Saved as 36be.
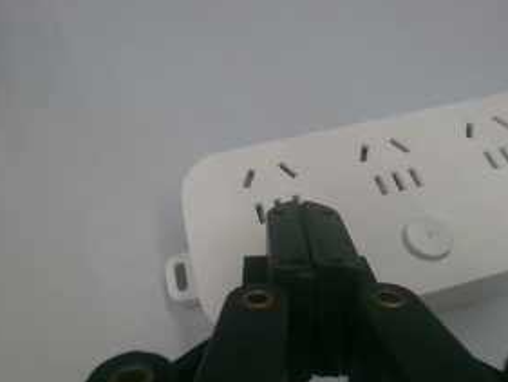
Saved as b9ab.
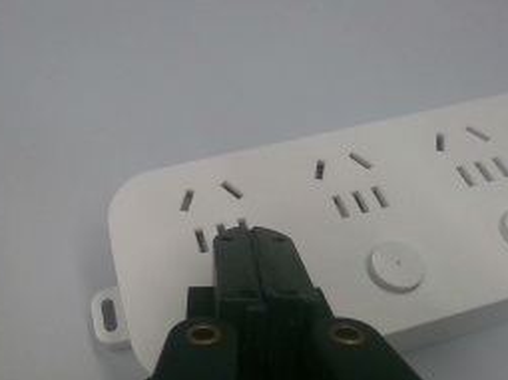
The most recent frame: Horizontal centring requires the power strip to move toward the left.
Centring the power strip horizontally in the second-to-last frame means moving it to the left.
